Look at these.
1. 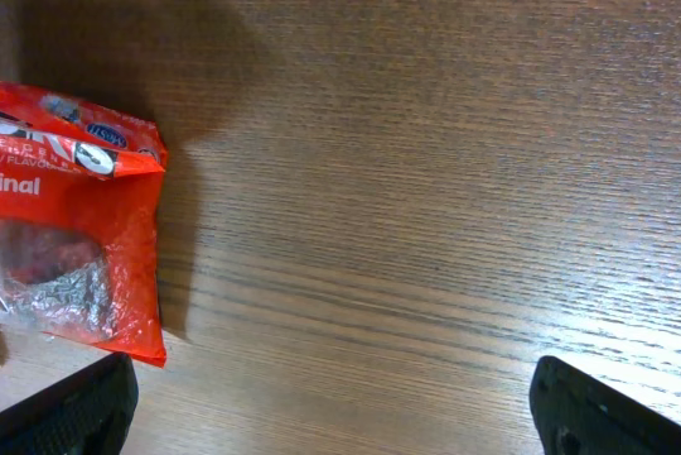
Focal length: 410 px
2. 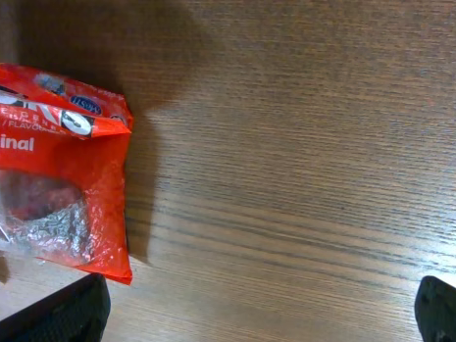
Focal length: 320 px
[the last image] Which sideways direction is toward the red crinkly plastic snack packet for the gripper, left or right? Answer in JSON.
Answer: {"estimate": "left"}
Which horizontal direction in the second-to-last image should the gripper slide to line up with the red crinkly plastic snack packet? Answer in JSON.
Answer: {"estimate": "left"}
